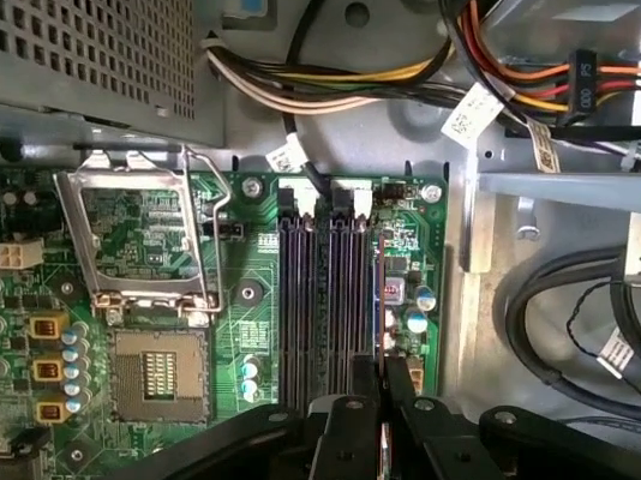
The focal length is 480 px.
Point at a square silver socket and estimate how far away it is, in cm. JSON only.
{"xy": [155, 371], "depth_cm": 20.0}
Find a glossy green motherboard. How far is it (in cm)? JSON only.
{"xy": [34, 261], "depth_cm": 18.7}
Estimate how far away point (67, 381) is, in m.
0.197
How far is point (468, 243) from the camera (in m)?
0.202
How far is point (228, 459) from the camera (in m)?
0.094
